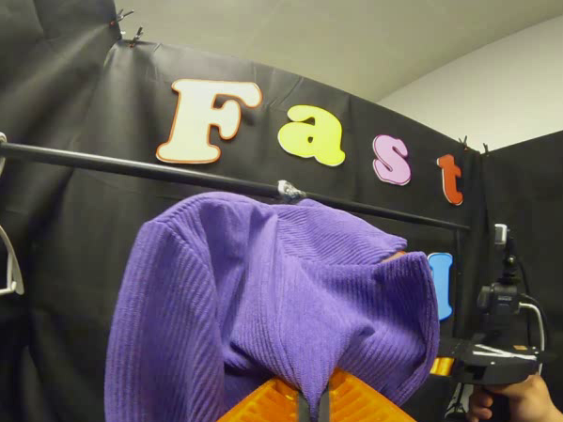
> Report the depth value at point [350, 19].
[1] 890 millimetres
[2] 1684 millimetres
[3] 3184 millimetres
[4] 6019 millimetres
2
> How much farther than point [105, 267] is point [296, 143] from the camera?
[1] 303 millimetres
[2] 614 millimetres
1
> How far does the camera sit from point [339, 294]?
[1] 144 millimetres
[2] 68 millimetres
1
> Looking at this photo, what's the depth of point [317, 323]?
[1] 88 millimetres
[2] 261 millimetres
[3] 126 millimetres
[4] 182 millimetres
3
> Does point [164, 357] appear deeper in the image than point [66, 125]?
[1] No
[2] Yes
1
